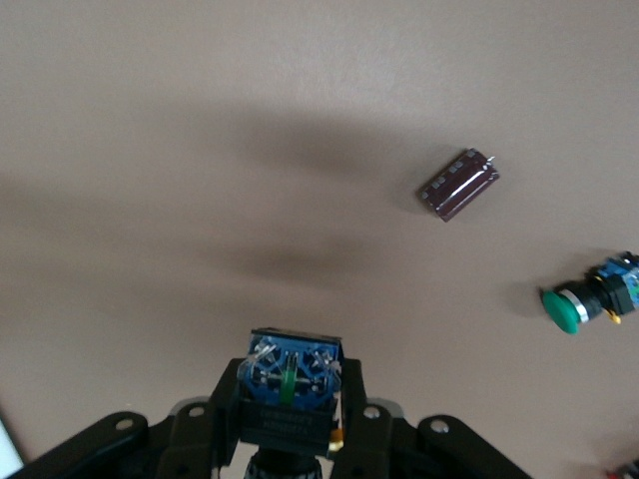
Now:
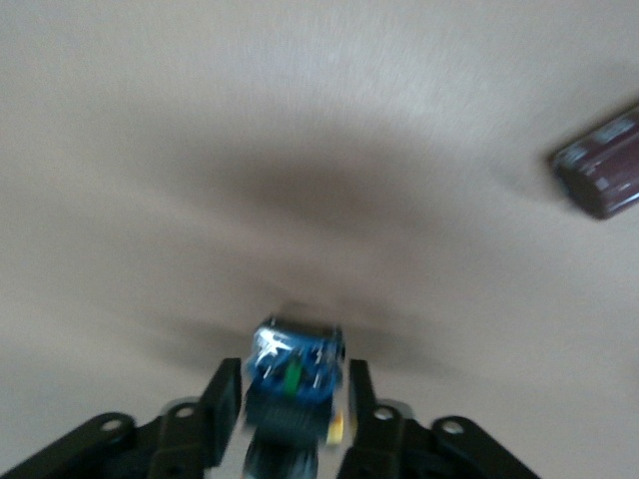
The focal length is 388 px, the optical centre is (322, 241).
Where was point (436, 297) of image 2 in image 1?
[384, 272]
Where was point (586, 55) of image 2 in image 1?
[424, 144]
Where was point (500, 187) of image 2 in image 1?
[401, 211]
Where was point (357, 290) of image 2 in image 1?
[343, 276]
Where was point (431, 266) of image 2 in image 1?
[377, 257]
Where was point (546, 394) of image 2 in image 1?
[455, 310]
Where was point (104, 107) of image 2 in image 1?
[197, 212]
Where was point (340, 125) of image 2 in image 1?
[316, 198]
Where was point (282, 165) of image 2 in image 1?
[291, 222]
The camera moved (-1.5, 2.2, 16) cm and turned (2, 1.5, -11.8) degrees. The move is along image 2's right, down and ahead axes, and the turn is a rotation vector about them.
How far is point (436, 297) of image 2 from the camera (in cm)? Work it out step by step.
In image 1: (384, 272)
Lens distortion: small
With the camera's turn undone = (384, 272) rotated by (-2, -1.5, 11.8) degrees = (365, 296)
Disparity in x = 365 − 436 = -71 px
Pixels from centre = 365 − 322 = 43 px
Depth = (focal length × move right − pixels from centre × move ahead) / disparity = (388 × (-1.5) − 43 × 16) / (-71) = (-582 − 688) / (-71) = -1270 / (-71) = 17.9 cm
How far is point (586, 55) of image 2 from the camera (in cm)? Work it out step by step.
In image 1: (424, 144)
Lens distortion: small
With the camera's turn undone = (424, 144) rotated by (-2, -1.5, 11.8) degrees = (429, 180)
Disparity in x = 429 − 586 = -157 px
Pixels from centre = 429 − 322 = 107 px
Depth = (focal length × move right − pixels from centre × move ahead) / disparity = (388 × (-1.5) − 107 × 16) / (-157) = (-582 − 1712) / (-157) = -2294 / (-157) = 14.6 cm
